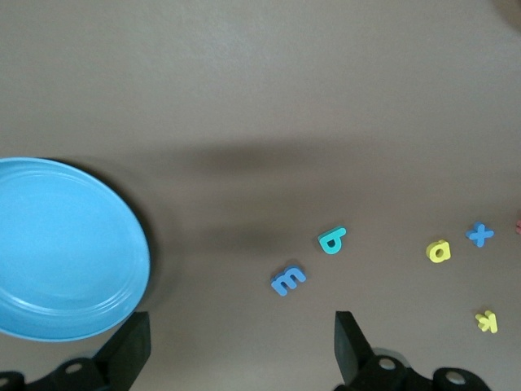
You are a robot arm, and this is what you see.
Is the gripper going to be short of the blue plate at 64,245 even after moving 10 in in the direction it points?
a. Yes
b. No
b. No
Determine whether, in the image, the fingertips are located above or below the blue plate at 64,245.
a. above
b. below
b. below
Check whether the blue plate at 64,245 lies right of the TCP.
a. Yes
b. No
b. No
